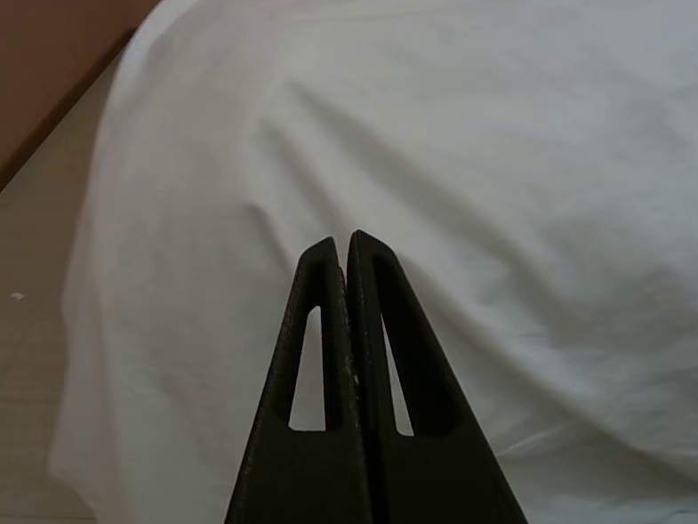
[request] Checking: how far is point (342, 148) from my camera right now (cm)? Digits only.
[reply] 29.1
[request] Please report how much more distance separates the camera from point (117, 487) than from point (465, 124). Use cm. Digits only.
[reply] 7.8
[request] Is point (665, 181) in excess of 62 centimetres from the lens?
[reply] nope
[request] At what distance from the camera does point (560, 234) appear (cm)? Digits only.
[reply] 30.5
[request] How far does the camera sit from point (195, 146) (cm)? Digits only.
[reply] 29.8
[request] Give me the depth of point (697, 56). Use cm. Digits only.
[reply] 33.1
